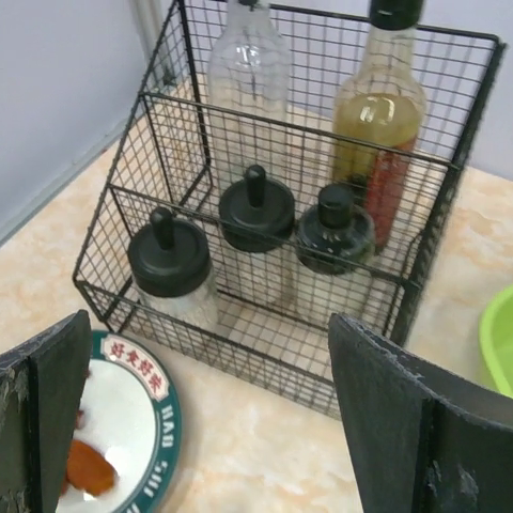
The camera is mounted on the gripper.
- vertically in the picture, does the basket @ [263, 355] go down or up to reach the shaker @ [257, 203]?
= up
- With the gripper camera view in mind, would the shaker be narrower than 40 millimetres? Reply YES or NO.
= NO
